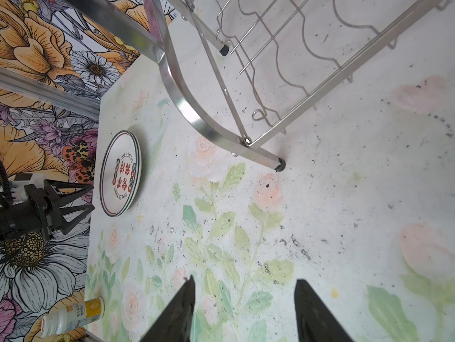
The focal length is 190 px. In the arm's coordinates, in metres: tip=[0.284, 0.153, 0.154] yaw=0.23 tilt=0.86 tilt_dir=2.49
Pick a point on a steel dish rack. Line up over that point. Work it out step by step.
Steel dish rack: pixel (272, 59)
Spot straight below the gripper: (320, 247)
Offset right in the picture ≈ -0.052 m
Offset up in the picture ≈ 0.240 m
Picture right, in the arm's axes = (cos(yaw), sin(yaw)) = (cos(0.23), sin(0.23)) = (0.974, 0.228)
Picture up, in the arm's axes = (-sin(yaw), cos(yaw)) = (-0.228, 0.974)
Move = offset right × picture right + offset up × picture up = -0.052 × (0.974, 0.228) + 0.240 × (-0.228, 0.974) = (-0.105, 0.222) m
Target = tip + move = (0.284, 0.153) + (-0.105, 0.222) = (0.179, 0.375) m
Distance to move = √((-0.105)² + 0.222²) = 0.246 m
Lined up before moving (within 0.02 m)? 0.246 ≥ 0.02, so no
